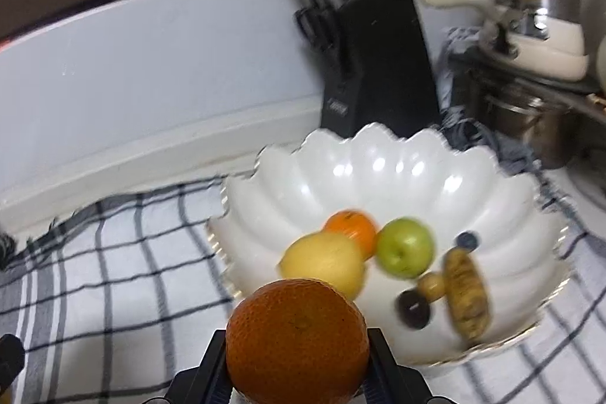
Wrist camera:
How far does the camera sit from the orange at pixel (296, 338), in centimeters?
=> 9.6
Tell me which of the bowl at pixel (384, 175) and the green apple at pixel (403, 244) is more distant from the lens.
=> bowl
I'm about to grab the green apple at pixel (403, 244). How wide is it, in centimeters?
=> 4.6
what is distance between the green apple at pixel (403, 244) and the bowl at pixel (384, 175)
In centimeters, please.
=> 12.9
